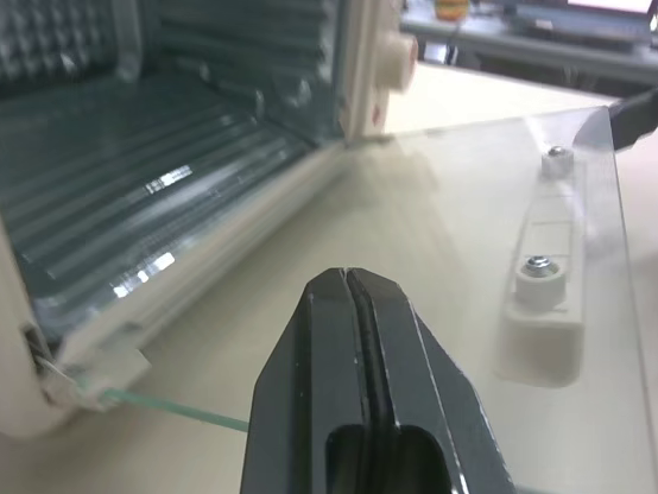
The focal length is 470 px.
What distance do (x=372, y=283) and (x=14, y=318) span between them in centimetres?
11.2

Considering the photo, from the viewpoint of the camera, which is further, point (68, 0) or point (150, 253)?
point (68, 0)

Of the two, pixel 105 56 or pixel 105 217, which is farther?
pixel 105 56

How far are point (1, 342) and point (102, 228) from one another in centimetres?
8.9

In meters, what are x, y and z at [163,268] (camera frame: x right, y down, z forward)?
(-0.066, 0.009, 0.184)

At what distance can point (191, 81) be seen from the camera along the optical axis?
15.14 inches

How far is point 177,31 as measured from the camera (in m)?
0.380

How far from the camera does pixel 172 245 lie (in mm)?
202

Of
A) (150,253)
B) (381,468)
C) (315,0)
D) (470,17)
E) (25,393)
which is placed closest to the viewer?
(381,468)

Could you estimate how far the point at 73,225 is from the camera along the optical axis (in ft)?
0.690

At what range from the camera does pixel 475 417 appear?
63mm

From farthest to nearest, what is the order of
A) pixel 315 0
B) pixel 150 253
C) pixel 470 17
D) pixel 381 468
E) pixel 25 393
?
pixel 470 17 > pixel 315 0 > pixel 150 253 > pixel 25 393 > pixel 381 468

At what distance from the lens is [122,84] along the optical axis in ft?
1.202

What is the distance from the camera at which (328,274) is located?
0.291 feet

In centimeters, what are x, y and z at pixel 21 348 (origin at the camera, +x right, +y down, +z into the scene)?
(-9.3, 3.1, 13.7)

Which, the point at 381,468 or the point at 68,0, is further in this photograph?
the point at 68,0

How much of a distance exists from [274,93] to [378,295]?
30.4 centimetres

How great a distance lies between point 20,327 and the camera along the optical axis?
13.5 centimetres

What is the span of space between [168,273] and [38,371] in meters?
0.058

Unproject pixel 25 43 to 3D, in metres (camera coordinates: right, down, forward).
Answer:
(-0.211, -0.142, 0.317)

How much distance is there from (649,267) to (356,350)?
0.932ft

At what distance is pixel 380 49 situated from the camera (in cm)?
32.3

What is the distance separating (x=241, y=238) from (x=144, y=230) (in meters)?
0.045
